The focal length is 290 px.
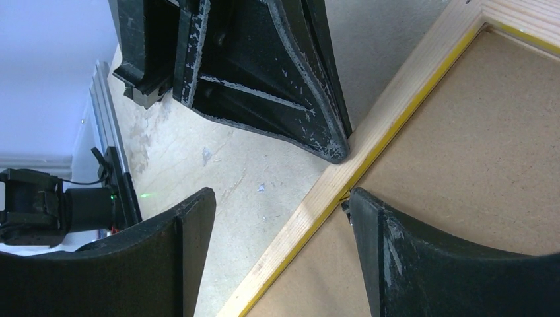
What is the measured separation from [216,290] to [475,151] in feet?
0.768

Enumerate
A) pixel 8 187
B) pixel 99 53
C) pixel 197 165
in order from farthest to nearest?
1. pixel 99 53
2. pixel 8 187
3. pixel 197 165

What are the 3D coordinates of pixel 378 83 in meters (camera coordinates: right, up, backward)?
(0.050, 0.043, -0.156)

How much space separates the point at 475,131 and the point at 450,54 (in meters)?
0.033

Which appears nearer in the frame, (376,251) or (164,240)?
(164,240)

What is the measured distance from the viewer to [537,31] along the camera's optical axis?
97 millimetres

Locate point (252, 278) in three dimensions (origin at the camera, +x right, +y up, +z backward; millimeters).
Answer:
(-23, -80, -198)

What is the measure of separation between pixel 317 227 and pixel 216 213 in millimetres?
124

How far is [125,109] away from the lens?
44.6cm

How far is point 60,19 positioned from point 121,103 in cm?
17.6

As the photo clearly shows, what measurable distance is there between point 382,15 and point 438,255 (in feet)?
0.450

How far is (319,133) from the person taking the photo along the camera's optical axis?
0.135 metres

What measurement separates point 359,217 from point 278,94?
6.7 cm

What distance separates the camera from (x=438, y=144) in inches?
4.96

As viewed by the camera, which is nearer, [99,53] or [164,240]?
[164,240]

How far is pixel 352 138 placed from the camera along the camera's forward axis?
14.6cm

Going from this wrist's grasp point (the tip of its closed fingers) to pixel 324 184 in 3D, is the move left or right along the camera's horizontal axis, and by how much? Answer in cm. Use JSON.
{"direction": "right", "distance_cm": 2.3}

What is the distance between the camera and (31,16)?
0.448m

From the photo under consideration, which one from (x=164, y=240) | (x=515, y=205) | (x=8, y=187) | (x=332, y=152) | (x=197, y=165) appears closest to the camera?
(x=164, y=240)

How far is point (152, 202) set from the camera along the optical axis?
0.368 meters

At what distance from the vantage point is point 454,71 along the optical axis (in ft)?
0.400

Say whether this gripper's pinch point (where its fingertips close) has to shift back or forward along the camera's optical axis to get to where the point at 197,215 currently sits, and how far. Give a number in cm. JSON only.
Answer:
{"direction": "back", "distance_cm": 3.1}

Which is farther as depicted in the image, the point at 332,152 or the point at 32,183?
the point at 32,183

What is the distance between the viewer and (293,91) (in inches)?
4.80

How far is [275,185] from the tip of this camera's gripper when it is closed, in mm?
60

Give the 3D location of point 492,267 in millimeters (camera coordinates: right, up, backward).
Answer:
(35, -17, -47)

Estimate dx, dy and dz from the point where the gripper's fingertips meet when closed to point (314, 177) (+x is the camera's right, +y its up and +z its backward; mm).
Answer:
(20, 6, -36)
